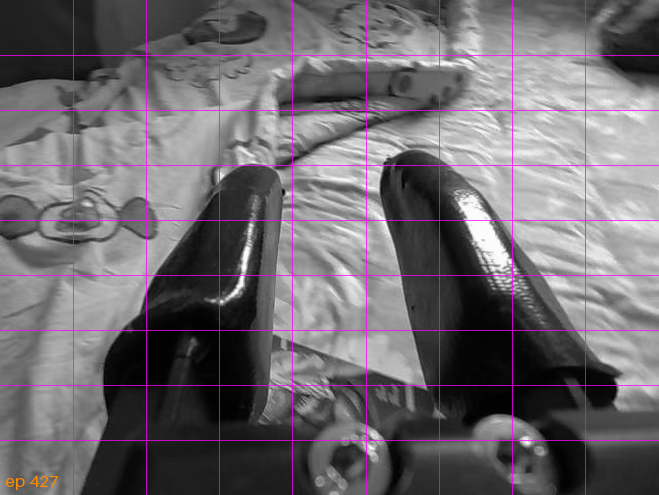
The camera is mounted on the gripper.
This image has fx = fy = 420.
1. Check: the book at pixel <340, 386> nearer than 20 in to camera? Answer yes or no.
yes
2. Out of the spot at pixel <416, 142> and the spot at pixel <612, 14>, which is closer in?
the spot at pixel <416, 142>
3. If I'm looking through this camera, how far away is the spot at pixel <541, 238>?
about 21.1 in
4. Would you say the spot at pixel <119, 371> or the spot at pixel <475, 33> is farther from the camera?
the spot at pixel <475, 33>
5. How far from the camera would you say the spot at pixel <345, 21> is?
about 37.8 in
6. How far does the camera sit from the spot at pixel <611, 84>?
about 33.9 in
